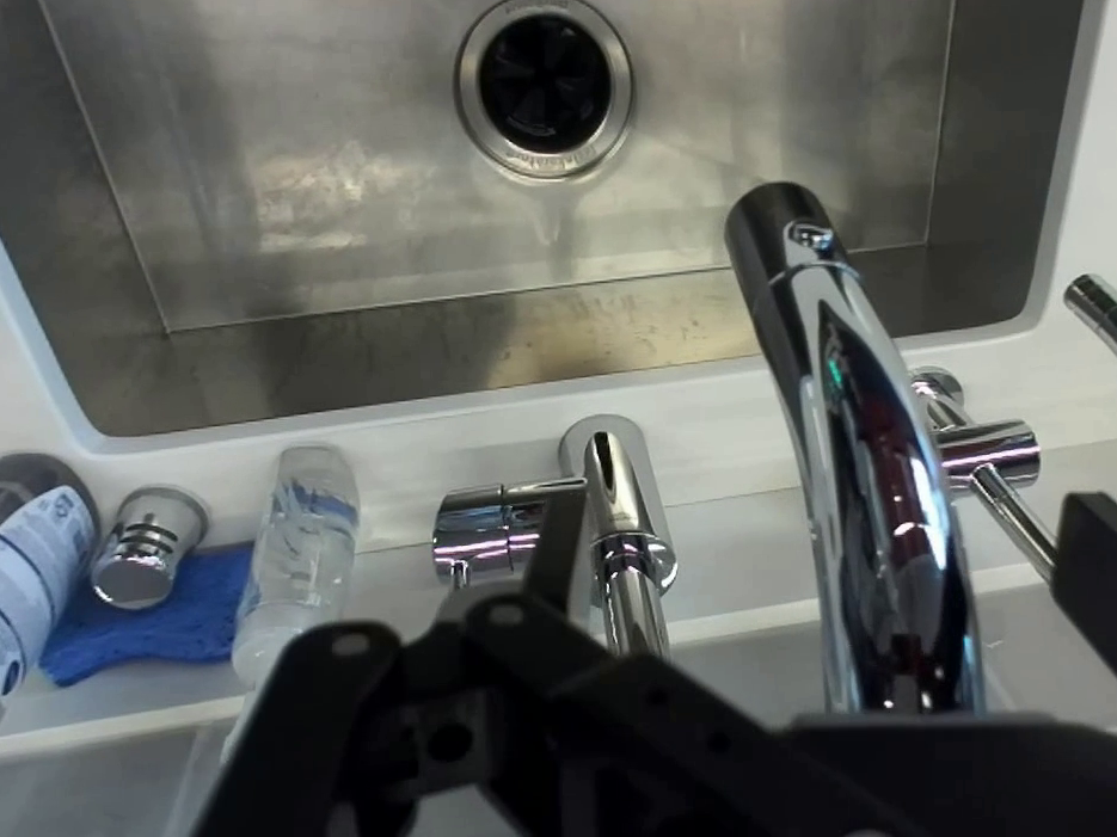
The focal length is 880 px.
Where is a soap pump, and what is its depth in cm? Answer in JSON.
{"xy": [305, 528], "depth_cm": 45.7}
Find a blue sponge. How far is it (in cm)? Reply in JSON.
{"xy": [161, 611], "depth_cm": 46.6}
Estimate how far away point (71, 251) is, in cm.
50.8
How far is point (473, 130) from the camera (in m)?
0.597
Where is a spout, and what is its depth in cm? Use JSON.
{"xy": [878, 479], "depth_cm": 17.2}
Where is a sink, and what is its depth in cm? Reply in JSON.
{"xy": [311, 217], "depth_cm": 60.3}
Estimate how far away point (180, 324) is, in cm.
61.9
